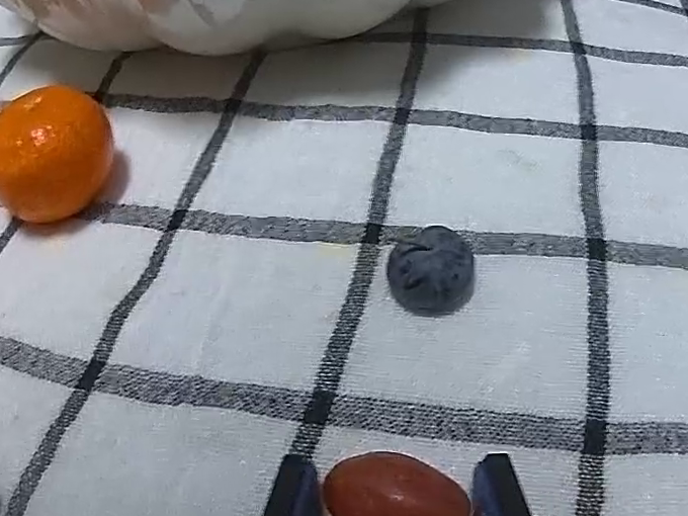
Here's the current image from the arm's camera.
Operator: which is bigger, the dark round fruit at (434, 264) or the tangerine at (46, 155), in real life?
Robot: the tangerine
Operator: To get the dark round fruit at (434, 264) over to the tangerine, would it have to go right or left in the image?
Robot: left
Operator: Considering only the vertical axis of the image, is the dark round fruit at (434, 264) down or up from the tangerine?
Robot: down
